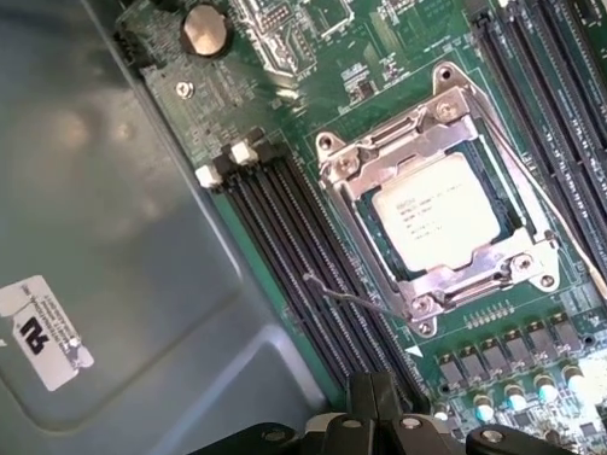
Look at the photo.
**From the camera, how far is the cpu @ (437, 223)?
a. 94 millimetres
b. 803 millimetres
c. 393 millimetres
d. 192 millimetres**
d.

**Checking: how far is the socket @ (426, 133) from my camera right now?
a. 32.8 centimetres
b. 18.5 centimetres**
b.

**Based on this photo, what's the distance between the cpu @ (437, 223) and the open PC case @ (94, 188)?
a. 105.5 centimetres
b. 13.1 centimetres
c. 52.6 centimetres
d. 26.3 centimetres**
b.

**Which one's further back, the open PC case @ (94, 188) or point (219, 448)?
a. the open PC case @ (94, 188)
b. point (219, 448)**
a.

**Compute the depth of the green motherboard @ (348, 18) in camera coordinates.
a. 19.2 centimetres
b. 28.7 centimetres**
a.

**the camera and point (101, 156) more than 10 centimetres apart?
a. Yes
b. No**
a.

